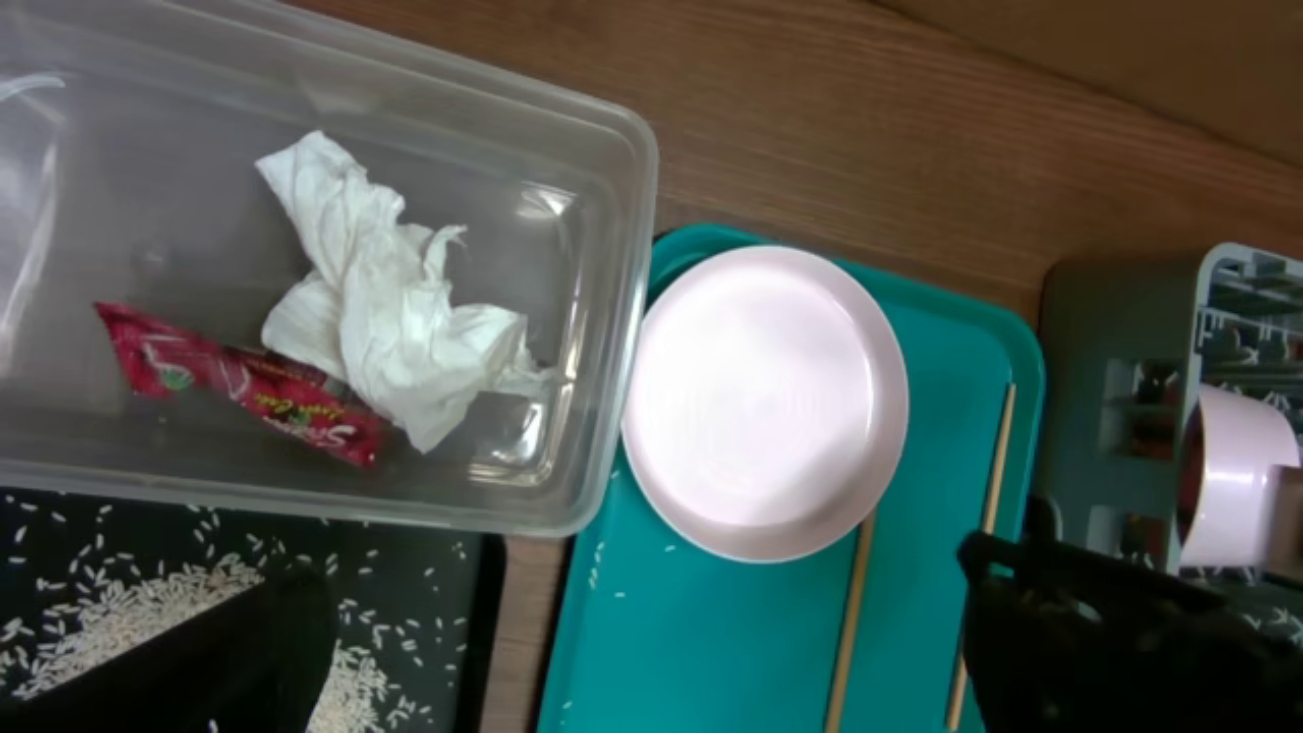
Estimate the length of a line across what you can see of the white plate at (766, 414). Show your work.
Physical size ≈ 18.7 cm
Edges: (736, 559), (801, 250)
Size in the image = √((801 − 736)² + (559 − 250)²) = 316 px
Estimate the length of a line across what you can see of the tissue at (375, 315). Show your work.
Physical size ≈ 8.7 cm
Edges: (335, 375), (433, 230)
Size in the image = √((433 − 335)² + (375 − 230)²) = 175 px
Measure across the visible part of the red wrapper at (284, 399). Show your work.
Physical size ≈ 12.9 cm
Edges: (115, 344), (384, 432)
Size in the image = √((384 − 115)² + (432 − 344)²) = 283 px
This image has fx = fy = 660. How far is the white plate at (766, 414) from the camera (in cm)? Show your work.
Distance = focal length × physical size ÷ size in the image = 660 × 18.7 ÷ 316 = 39.1 cm
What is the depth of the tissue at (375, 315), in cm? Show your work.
Distance = focal length × physical size ÷ size in the image = 660 × 8.7 ÷ 175 = 32.8 cm
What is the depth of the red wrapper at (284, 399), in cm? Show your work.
Distance = focal length × physical size ÷ size in the image = 660 × 12.9 ÷ 283 = 30.1 cm
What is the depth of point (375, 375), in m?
0.302
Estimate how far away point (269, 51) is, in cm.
29.0
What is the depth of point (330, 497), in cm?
27.1
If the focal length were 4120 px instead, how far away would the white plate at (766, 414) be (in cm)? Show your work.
Distance = focal length × physical size ÷ size in the image = 4120 × 18.7 ÷ 316 = 243.8 cm
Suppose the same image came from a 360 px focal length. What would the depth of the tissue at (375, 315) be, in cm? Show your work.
Distance = focal length × physical size ÷ size in the image = 360 × 8.7 ÷ 175 = 17.9 cm
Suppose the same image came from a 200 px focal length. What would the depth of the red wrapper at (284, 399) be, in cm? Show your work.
Distance = focal length × physical size ÷ size in the image = 200 × 12.9 ÷ 283 = 9.1 cm
